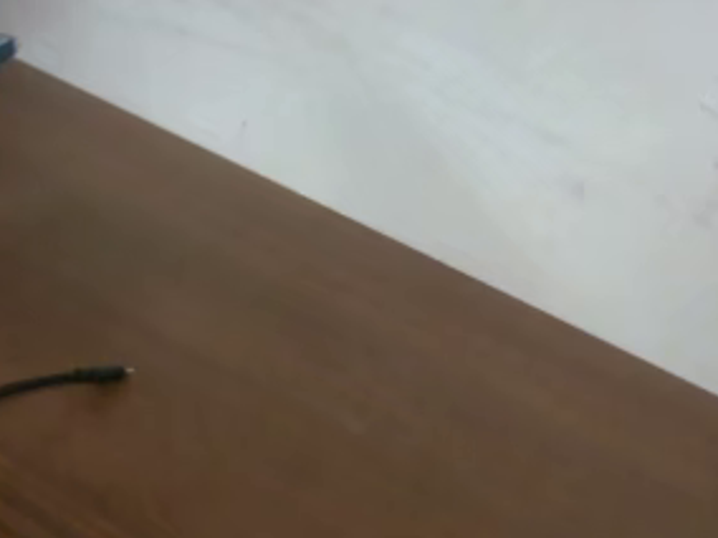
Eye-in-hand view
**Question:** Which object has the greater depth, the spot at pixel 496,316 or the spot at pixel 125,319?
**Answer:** spot at pixel 496,316

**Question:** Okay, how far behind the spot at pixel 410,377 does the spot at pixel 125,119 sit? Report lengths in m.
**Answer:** 0.227

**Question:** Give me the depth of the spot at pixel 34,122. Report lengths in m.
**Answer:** 0.643

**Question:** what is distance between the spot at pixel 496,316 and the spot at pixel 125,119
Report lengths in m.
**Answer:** 0.356

